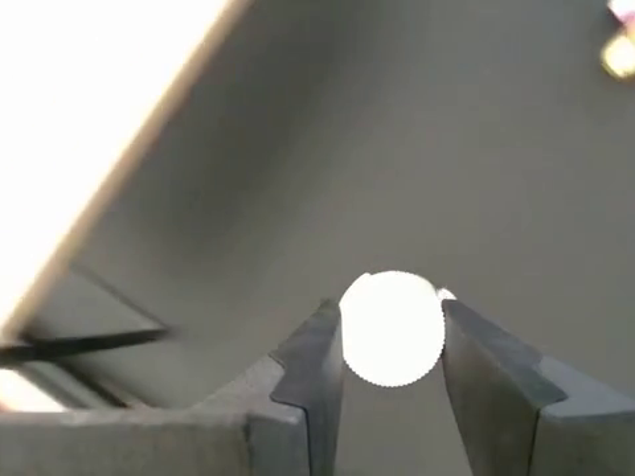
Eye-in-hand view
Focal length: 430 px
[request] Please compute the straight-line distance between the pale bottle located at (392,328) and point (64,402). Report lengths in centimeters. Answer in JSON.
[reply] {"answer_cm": 29.0}
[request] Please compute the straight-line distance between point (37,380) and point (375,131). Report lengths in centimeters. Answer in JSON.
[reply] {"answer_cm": 28.6}
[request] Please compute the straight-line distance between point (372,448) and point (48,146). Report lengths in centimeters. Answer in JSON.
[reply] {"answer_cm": 32.3}
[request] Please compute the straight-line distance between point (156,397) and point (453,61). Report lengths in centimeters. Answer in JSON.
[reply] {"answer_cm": 31.8}
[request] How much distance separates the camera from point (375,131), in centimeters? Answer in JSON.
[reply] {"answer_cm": 30.5}
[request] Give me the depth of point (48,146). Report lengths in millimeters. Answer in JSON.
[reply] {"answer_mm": 339}
